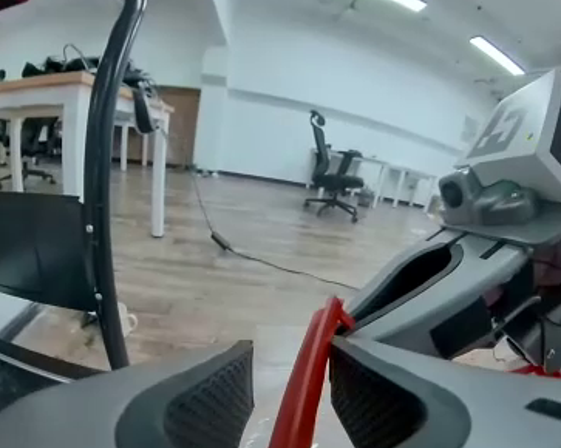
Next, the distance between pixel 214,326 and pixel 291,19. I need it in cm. roughly 444.6 cm
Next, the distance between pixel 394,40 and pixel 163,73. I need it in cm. roughly 408.3 cm
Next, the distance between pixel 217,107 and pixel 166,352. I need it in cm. roughly 374.9 cm
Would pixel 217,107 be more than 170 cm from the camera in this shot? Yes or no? Yes.
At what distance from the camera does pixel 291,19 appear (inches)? I'd say 124.1 in.
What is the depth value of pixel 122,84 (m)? The camera is 0.669 m from pixel 122,84.
